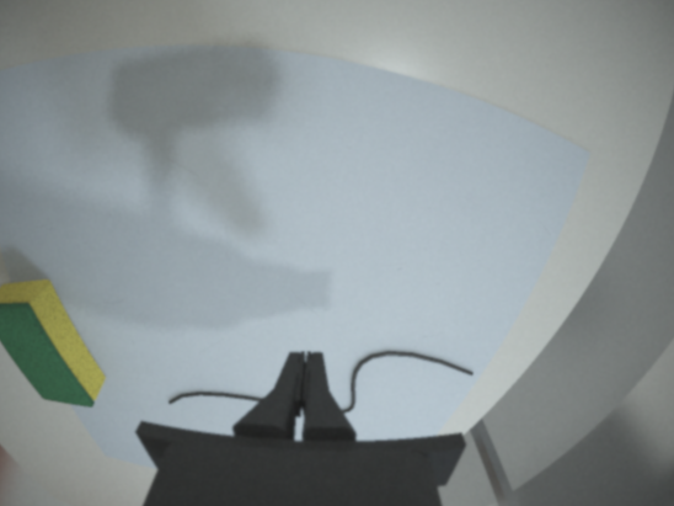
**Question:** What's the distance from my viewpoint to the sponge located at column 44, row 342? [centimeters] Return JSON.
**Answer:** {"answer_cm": 13.5}

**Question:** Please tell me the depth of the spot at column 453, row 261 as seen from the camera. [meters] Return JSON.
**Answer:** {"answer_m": 0.174}

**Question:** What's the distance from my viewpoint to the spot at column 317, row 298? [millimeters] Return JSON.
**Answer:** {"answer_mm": 176}

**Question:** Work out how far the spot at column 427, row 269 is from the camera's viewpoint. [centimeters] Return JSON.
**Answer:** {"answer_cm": 17.4}

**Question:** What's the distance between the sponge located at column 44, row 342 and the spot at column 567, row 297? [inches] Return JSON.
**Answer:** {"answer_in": 14.5}

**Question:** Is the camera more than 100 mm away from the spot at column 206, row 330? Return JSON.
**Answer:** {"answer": true}

